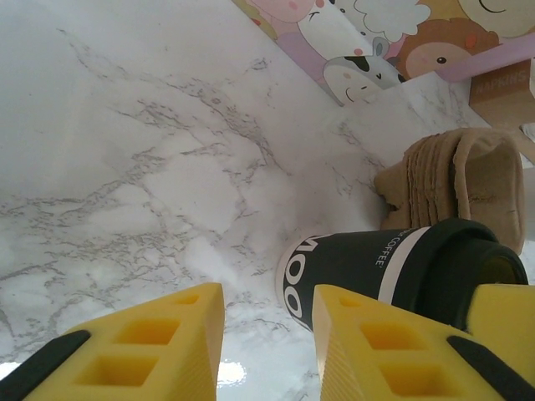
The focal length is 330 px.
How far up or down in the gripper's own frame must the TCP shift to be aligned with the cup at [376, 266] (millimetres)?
Down by 26 millimetres.
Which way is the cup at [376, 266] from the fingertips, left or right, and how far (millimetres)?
Right by 48 millimetres.
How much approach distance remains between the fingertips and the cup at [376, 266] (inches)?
1.8 inches.
